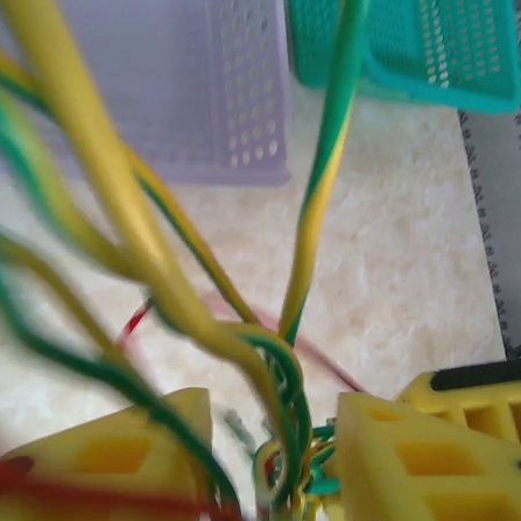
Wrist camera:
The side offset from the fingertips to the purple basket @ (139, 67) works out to 9.9 cm left.
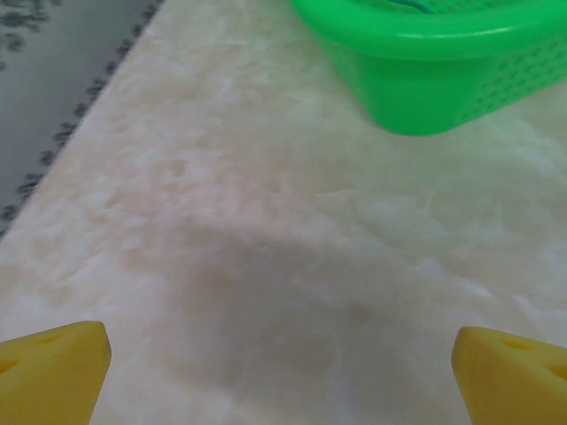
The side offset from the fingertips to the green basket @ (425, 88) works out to 6.5 cm right.
